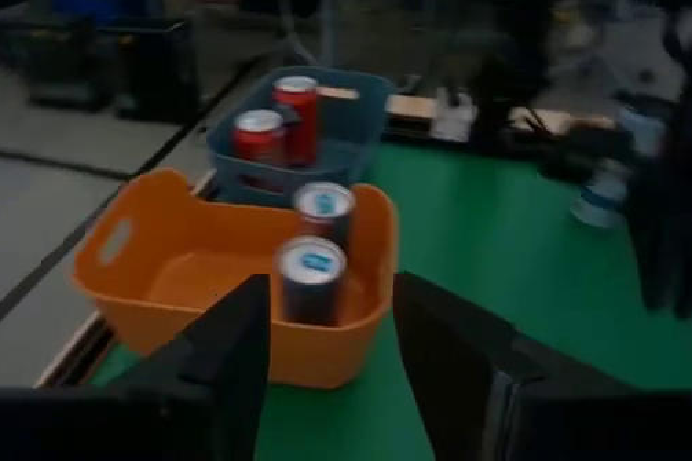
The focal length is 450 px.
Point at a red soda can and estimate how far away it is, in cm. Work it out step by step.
Location: (257, 123)
Endpoints: (234, 138), (282, 138)
Apparent size = 282 - 234 = 48 px
Actual size ≈ 5.8 cm
Distance = focal length * actual size / apparent size = 450 * 5.8 / 48 = 54.4 cm
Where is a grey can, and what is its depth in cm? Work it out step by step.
Location: (312, 262)
Endpoints: (282, 281), (339, 281)
Apparent size = 339 - 282 = 57 px
Actual size ≈ 4.3 cm
Distance = focal length * actual size / apparent size = 450 * 4.3 / 57 = 33.9 cm
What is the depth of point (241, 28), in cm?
346.5
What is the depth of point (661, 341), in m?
0.42
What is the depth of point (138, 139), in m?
2.53
